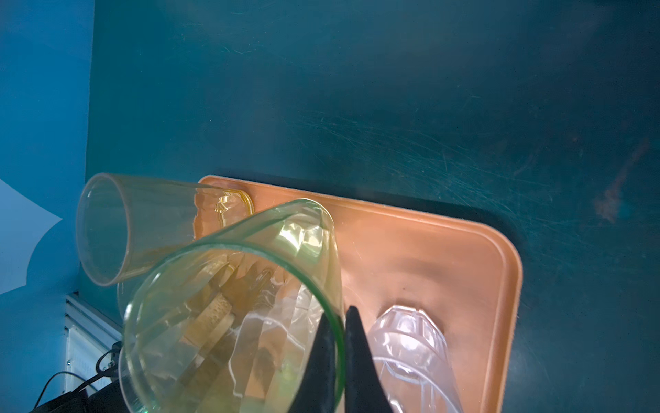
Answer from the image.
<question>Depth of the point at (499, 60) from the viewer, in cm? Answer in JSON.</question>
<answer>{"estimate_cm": 19.4}</answer>
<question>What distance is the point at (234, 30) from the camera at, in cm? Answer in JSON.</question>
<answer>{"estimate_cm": 31.3}</answer>
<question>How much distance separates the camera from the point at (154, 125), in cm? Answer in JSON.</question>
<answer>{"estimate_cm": 38.7}</answer>
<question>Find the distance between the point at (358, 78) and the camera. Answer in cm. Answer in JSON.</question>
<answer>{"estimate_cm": 24.4}</answer>
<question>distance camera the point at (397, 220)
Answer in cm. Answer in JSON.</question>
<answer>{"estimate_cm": 22.5}</answer>
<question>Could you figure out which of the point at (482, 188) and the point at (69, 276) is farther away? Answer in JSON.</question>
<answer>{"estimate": "point at (69, 276)"}</answer>
